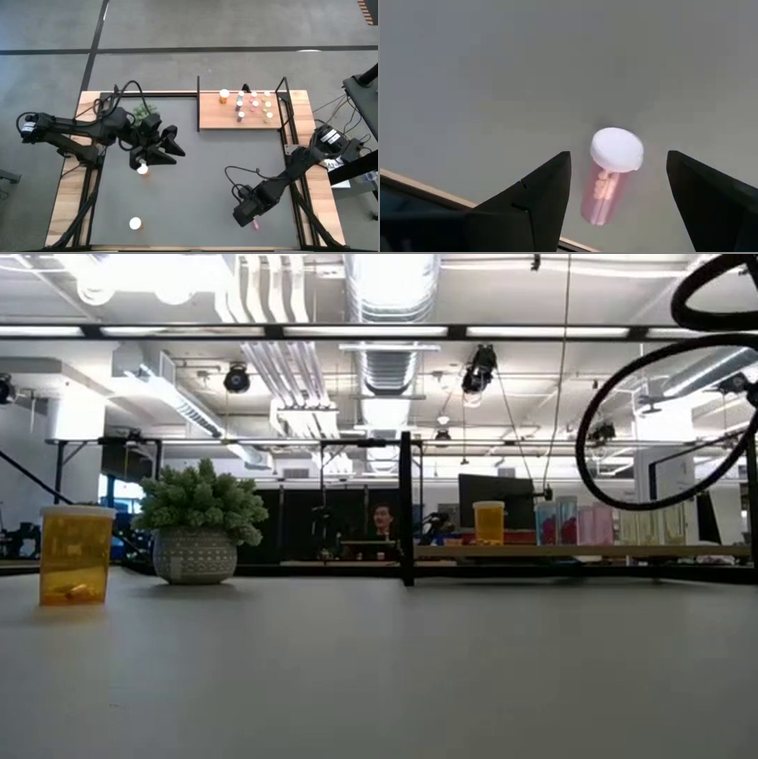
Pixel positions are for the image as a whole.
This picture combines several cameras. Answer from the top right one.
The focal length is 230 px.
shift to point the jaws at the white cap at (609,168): left 6mm; down 4mm
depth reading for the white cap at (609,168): 112mm
